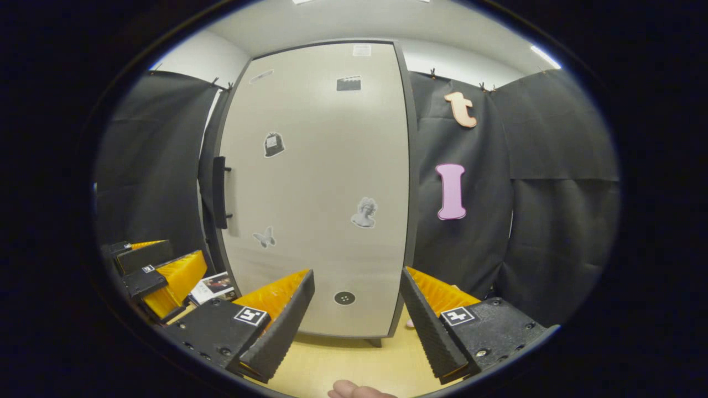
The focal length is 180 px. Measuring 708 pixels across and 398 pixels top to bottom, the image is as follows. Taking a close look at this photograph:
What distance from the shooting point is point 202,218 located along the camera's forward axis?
758 millimetres

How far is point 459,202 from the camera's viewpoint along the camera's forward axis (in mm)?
874

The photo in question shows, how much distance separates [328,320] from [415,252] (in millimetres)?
712

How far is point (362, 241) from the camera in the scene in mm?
290

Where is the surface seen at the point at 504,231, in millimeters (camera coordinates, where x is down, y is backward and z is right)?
(211, -876, 994)

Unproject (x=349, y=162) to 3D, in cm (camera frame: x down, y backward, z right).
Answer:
(-7.4, -28.0, -0.8)

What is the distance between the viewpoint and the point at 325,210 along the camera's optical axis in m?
0.29

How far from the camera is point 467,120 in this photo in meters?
0.84

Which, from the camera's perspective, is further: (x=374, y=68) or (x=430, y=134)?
(x=430, y=134)

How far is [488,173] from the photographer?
85.8cm

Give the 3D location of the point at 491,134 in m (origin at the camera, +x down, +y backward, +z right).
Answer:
(-0.515, -0.834, 0.891)

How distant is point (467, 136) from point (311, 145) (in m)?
1.00

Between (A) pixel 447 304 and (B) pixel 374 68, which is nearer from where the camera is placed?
(A) pixel 447 304

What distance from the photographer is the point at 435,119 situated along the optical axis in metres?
0.86

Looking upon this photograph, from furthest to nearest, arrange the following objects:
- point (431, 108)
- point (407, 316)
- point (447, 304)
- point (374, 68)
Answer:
point (431, 108), point (407, 316), point (374, 68), point (447, 304)

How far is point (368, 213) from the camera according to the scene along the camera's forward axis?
28.6cm

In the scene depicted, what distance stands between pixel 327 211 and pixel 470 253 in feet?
3.38

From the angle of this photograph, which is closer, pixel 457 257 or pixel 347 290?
pixel 347 290

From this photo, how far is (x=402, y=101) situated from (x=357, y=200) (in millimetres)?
220

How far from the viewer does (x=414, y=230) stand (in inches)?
11.31

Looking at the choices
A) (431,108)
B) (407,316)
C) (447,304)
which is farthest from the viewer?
(431,108)

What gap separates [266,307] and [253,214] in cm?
26.2

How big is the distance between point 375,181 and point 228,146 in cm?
31.6
